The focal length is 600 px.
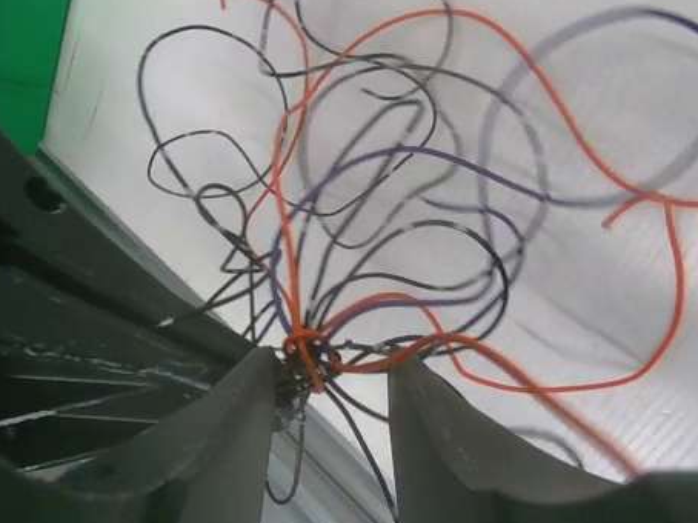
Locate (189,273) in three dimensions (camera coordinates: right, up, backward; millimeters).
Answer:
(-90, -7, -339)

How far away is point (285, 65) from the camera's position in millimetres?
296

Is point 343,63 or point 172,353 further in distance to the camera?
point 343,63

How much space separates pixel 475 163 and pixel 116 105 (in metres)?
0.24

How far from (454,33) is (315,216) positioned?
0.10 m

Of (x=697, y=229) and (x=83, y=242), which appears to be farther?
(x=697, y=229)

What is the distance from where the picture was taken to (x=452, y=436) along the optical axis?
0.293 feet

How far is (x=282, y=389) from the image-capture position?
5.84 inches

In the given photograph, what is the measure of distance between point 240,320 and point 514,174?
16.9 centimetres

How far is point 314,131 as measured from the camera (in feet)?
0.94

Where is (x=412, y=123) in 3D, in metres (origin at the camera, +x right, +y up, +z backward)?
(0.027, 0.058, -0.257)

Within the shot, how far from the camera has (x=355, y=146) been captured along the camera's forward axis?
0.27 m

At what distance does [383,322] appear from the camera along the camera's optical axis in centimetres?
26.7

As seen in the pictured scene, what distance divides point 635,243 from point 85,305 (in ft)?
0.58

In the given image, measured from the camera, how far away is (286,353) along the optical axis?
15.4 cm

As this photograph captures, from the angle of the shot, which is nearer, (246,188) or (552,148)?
(552,148)

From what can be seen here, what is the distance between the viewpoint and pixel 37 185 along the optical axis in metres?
0.13

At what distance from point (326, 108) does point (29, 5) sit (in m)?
0.23

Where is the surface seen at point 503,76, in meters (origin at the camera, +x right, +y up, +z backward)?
(0.059, 0.071, -0.236)

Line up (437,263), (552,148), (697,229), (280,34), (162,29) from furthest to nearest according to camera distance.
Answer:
(162,29)
(280,34)
(437,263)
(552,148)
(697,229)

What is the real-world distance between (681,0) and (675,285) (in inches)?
3.66

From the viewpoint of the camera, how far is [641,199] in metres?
0.21

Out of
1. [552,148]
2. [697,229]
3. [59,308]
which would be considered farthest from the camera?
[552,148]
